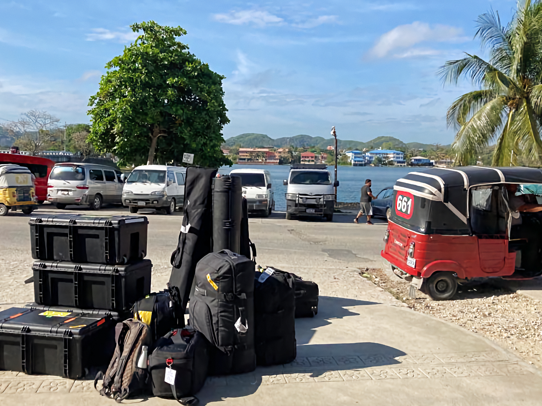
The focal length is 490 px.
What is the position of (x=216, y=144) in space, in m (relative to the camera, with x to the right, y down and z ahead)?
(-2.78, -2.94, 24.86)

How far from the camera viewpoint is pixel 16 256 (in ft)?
32.0

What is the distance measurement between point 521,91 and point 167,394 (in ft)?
71.5

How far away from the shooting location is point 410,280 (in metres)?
8.00

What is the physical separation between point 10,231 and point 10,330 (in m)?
10.1

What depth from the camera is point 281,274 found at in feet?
16.7

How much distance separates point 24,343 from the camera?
4236 millimetres

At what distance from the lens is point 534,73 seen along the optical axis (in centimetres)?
2132

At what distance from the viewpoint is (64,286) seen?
15.7ft

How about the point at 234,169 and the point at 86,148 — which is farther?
the point at 86,148

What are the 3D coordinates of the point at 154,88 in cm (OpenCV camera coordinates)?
(-565, -556, 2370)

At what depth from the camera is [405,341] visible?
5.44 m

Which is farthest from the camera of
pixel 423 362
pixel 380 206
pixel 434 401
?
pixel 380 206

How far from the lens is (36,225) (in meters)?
4.88

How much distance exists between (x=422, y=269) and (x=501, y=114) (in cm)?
1652

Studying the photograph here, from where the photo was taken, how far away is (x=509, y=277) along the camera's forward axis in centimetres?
821

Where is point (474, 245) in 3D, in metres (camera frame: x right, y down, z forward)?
(3.12, 0.65, 7.63)

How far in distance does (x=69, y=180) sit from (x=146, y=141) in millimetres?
5540

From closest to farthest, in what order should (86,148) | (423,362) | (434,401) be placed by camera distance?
(434,401)
(423,362)
(86,148)

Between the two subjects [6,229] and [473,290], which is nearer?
[473,290]

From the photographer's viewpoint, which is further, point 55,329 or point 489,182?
point 489,182

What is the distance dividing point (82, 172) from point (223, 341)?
18237 millimetres

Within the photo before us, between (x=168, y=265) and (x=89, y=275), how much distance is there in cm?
468
